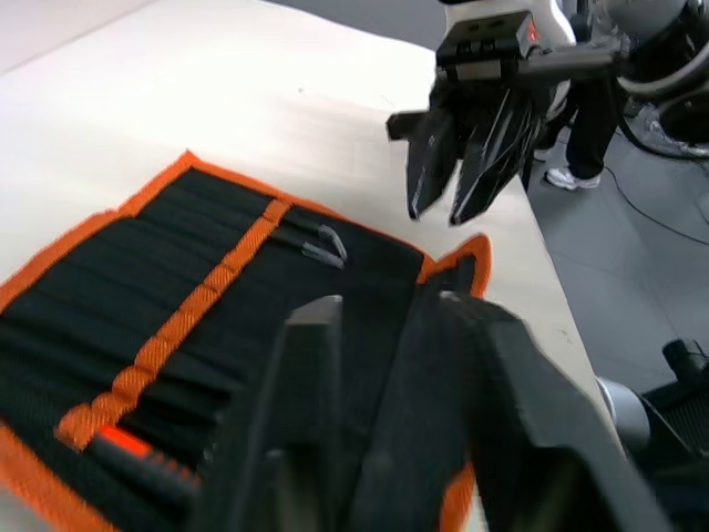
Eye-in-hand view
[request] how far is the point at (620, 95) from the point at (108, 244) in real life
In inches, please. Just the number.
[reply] 13.4
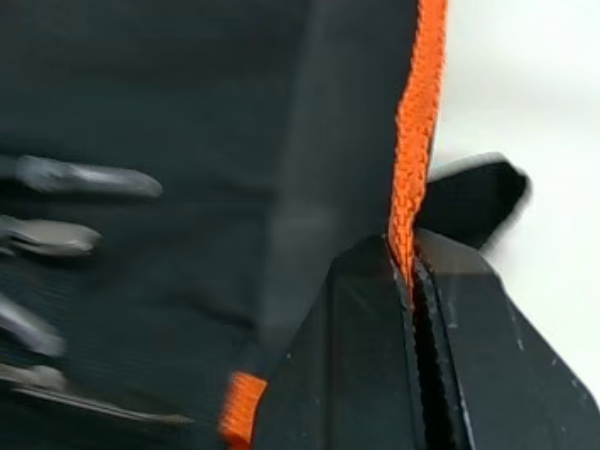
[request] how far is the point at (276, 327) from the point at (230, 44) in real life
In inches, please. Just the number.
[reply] 2.8
